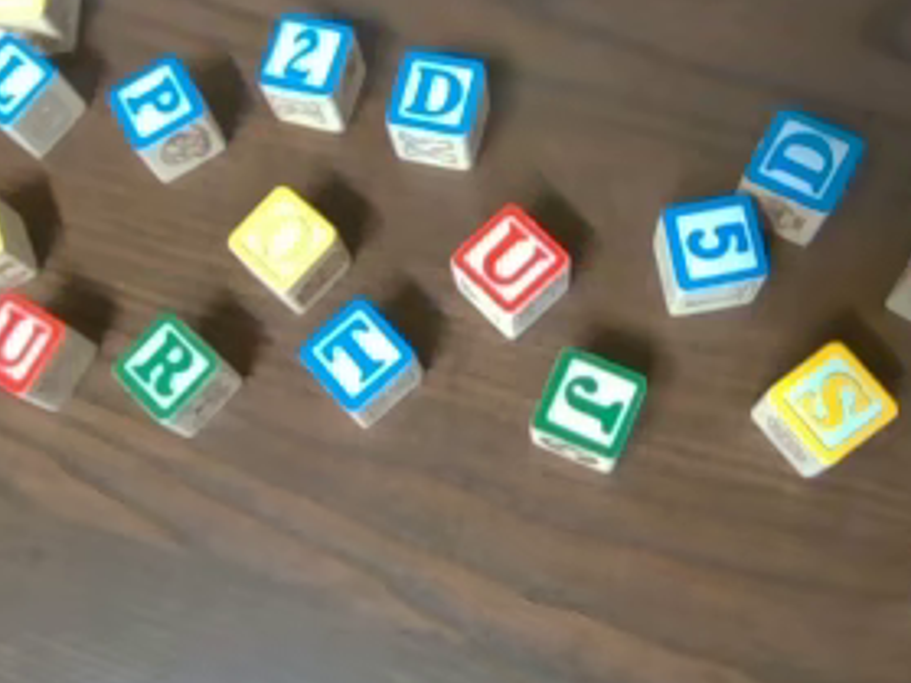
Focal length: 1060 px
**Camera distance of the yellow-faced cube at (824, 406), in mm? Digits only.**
333

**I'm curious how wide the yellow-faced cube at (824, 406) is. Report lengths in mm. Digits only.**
36

